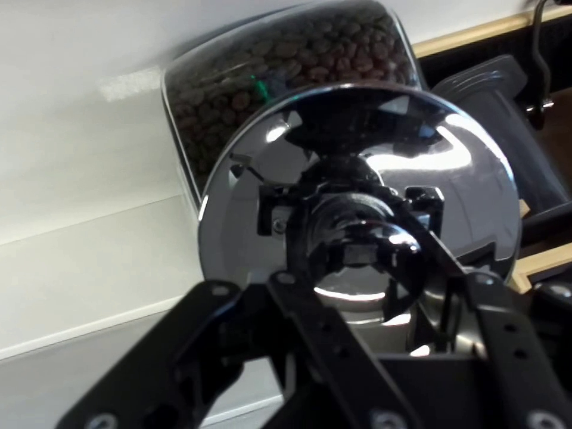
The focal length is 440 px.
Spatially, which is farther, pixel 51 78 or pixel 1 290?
pixel 1 290

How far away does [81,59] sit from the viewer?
26.4 cm

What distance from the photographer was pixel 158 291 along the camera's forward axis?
1.244 feet

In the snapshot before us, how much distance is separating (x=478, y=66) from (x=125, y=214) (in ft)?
1.07

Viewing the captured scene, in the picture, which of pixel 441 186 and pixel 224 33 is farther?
pixel 224 33

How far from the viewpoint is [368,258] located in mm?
153

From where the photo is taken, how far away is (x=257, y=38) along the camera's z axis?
0.23 meters

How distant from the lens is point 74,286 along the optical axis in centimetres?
38.3

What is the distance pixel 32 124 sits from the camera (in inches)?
11.60

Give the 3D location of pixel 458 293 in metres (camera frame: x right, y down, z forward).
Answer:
(0.048, 0.022, 0.124)

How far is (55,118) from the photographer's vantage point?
29.5 centimetres

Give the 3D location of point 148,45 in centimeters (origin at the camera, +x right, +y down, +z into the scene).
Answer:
(-8.5, -10.5, 26.9)

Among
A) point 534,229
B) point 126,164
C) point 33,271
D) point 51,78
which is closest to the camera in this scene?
point 51,78

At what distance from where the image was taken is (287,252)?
0.486 ft

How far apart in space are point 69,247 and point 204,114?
25.1 centimetres

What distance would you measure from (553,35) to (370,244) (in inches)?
12.69

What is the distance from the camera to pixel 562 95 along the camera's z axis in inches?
15.87

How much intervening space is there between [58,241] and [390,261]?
34.8 cm

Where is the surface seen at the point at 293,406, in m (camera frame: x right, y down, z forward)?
(0.001, 0.036, 0.083)

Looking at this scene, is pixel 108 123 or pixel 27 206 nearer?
pixel 108 123

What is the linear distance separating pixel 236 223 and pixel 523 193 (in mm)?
234

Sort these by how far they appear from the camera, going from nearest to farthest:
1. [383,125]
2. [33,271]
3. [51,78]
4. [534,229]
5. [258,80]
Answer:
[383,125] → [258,80] → [51,78] → [534,229] → [33,271]

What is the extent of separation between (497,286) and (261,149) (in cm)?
9.7
